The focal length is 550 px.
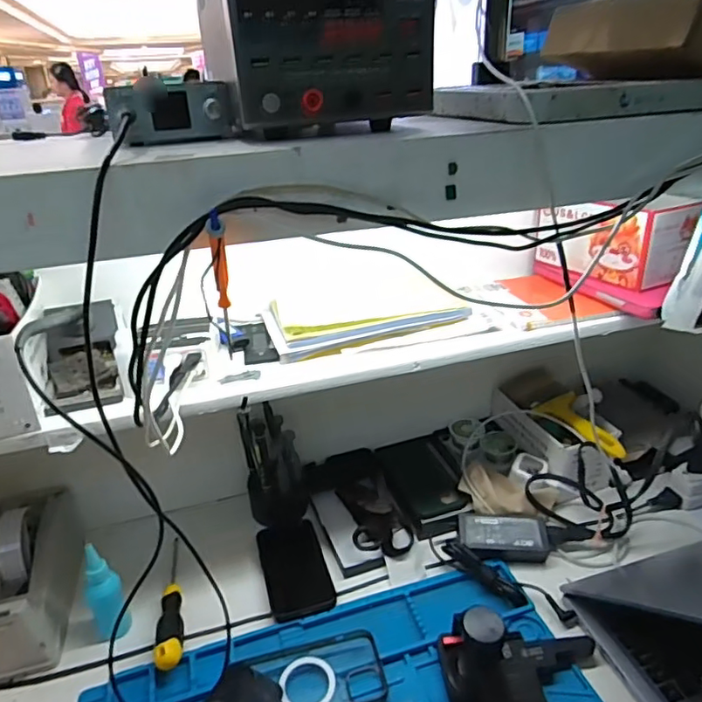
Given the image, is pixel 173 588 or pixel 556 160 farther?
pixel 173 588

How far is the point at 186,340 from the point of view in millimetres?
577

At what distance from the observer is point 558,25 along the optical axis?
547mm

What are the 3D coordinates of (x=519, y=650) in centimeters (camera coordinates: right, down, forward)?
(17.0, 30.0, 55.6)

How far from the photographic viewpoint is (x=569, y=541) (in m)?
0.690

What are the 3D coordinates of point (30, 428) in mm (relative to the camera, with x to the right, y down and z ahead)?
(-288, 69, 497)

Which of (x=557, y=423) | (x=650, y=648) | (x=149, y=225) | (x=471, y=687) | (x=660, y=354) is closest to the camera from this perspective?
(x=149, y=225)

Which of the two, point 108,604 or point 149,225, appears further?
point 108,604

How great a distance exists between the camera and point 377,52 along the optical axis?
1.272 ft

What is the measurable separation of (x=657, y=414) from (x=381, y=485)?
1.420 ft

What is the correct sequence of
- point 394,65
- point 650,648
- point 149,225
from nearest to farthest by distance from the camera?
1. point 149,225
2. point 394,65
3. point 650,648

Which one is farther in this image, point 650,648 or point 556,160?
point 650,648

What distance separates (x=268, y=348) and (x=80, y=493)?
36.0 centimetres

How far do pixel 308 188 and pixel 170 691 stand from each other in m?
0.508

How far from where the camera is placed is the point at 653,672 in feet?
1.751

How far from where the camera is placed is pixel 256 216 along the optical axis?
368 millimetres

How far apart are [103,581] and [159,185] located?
0.450 metres

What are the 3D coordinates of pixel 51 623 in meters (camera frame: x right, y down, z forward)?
(-0.321, 0.293, 0.593)

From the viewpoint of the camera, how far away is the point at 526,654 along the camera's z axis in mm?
552

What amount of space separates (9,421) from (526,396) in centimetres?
67.7

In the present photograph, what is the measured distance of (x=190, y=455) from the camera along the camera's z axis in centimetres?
78.2

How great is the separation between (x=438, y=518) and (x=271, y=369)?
0.303m

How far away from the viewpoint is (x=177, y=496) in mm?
779
